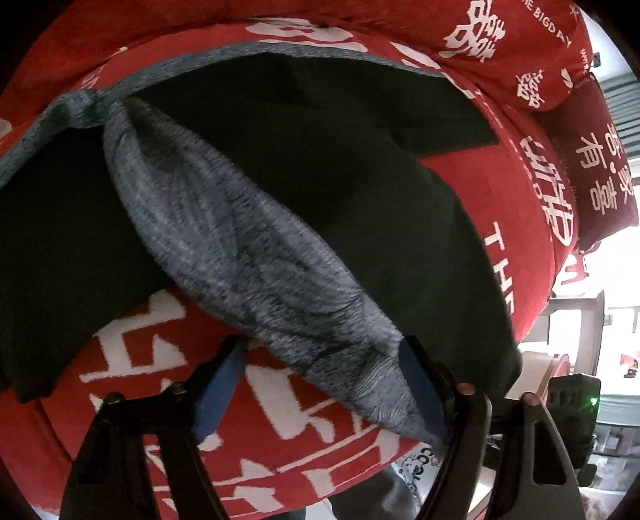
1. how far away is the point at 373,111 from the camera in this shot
17.0 cm
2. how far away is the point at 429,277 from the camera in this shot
16.1 cm
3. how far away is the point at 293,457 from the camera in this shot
13.2 cm
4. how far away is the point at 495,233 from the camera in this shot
21.1 cm
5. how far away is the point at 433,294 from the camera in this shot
16.3 cm
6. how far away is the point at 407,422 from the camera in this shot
14.4 cm
